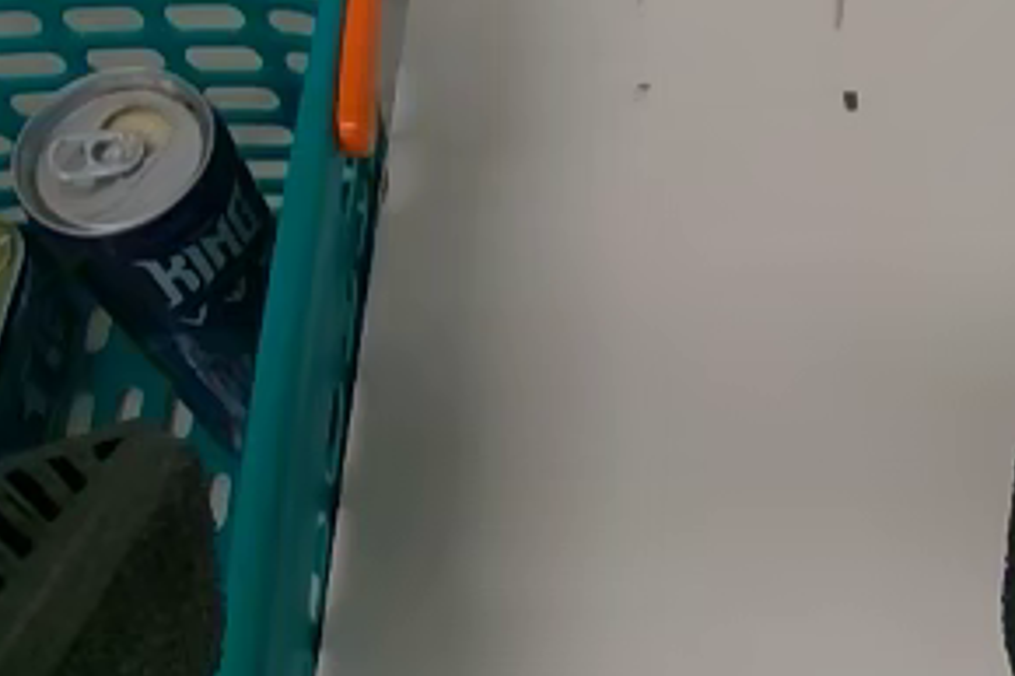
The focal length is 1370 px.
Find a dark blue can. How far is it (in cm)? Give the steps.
Position in the image: (131, 176)
Opposite edges: (105, 306), (254, 183)
Span in pixels = sqrt((254 - 105)^2 + (306 - 183)^2) = 193 px
True span: about 5.3 cm
Distance from the camera = focal length * true span / span in pixels = 1370 * 5.3 / 193 = 37.6 cm
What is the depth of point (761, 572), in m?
0.322
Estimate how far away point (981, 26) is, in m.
0.392
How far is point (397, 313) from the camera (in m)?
0.356
